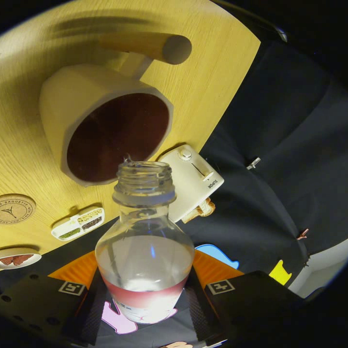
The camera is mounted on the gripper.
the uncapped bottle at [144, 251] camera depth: 7.4 centimetres
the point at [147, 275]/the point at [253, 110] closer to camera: the point at [147, 275]
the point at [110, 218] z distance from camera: 54.3 centimetres
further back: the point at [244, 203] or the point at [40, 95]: the point at [244, 203]
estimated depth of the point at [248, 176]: 96.2 centimetres
